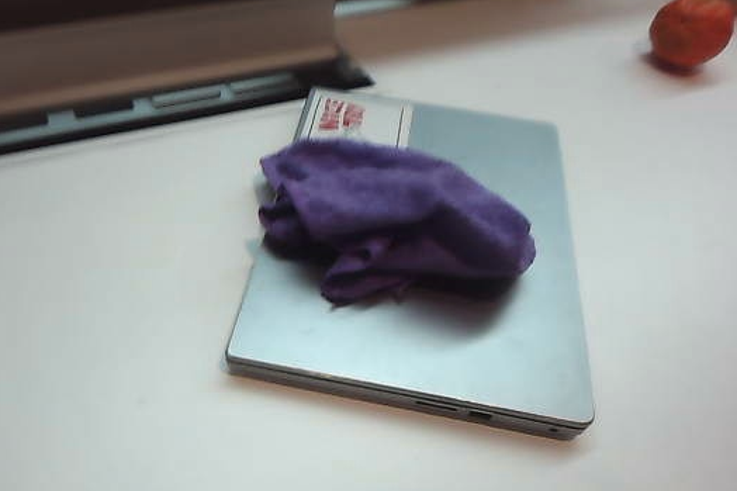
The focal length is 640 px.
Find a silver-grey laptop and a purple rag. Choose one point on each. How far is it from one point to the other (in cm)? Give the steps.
Silver-grey laptop: pixel (498, 359), depth ≈ 40.4 cm
Purple rag: pixel (401, 215), depth ≈ 40.4 cm
Offset in the image plane ≈ 11.0 cm
Depth offset = 40.4 - 40.4 = 0.0 cm
Total distance = √(offset in the image plane² + depth offset²) = √(11.0² + 0.0²) = 11.0 cm
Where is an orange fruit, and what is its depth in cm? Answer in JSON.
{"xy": [691, 28], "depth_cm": 66.0}
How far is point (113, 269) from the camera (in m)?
0.458
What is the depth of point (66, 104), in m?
0.589
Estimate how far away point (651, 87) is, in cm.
67.5
